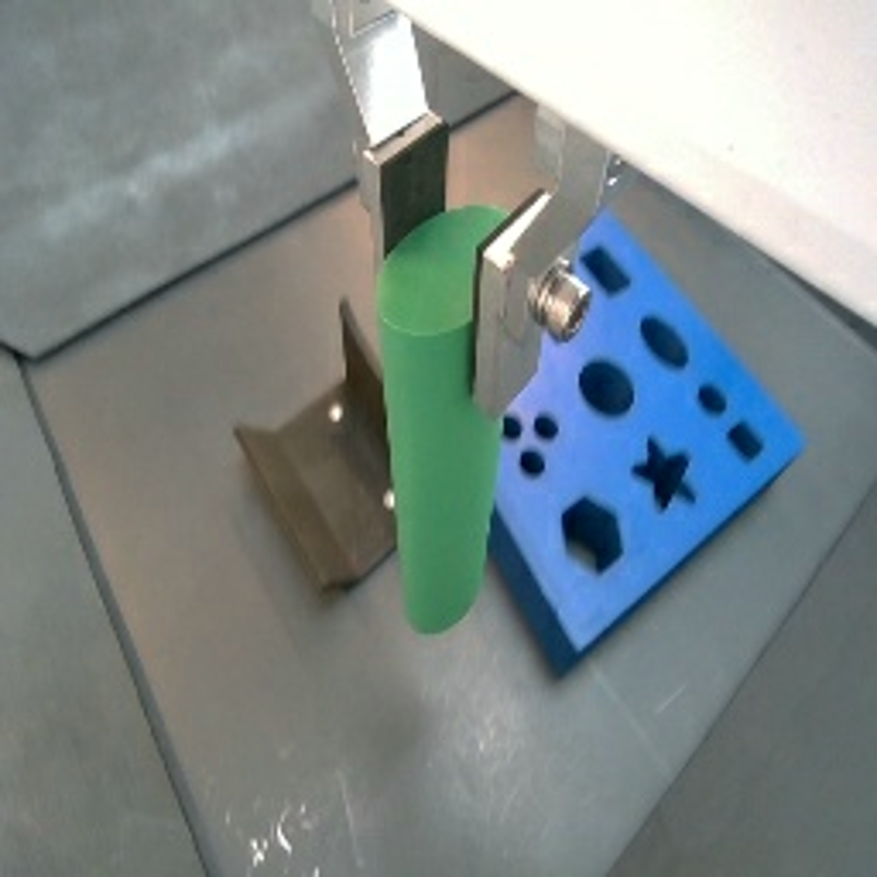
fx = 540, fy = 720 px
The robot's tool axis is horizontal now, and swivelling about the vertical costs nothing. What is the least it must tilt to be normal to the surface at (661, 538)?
About 90°.
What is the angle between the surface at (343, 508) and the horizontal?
About 0°.
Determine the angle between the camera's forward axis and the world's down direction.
About 33°.
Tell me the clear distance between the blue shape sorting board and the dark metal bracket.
About 2.7 inches.
